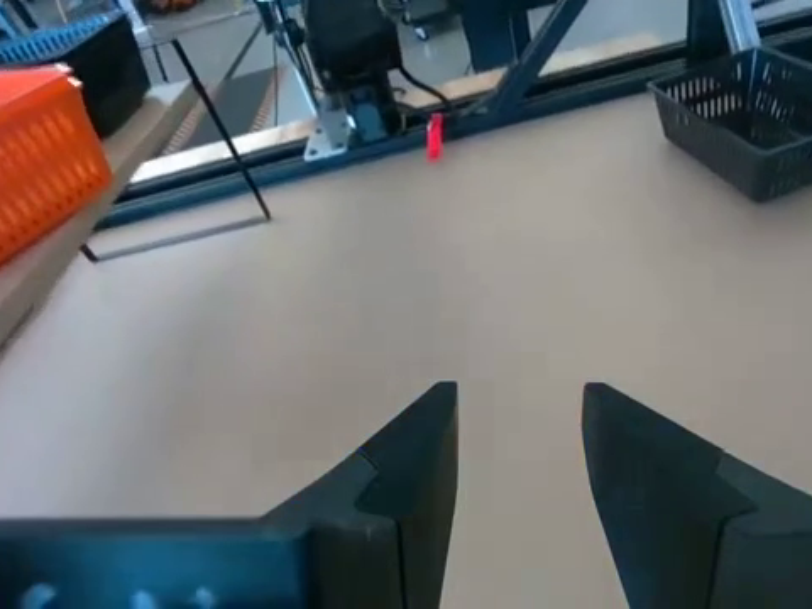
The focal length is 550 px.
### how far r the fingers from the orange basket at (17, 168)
12.3 inches.

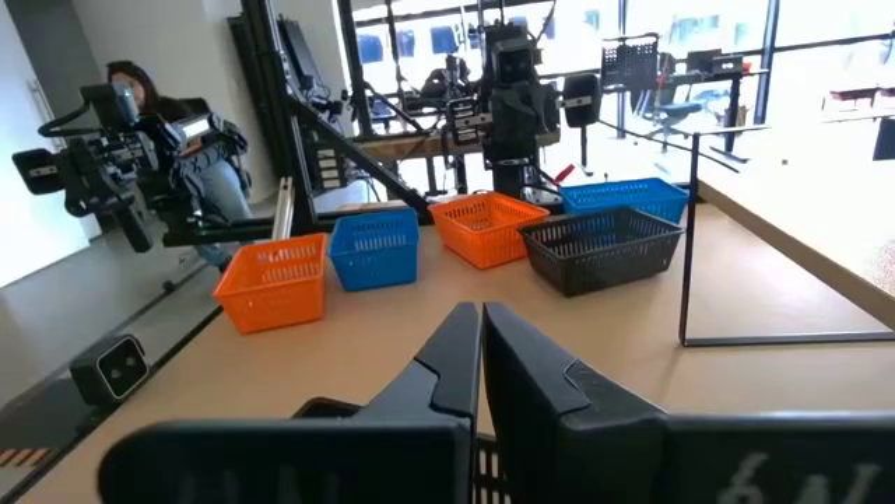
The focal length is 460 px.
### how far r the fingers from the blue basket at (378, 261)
17.6 inches.

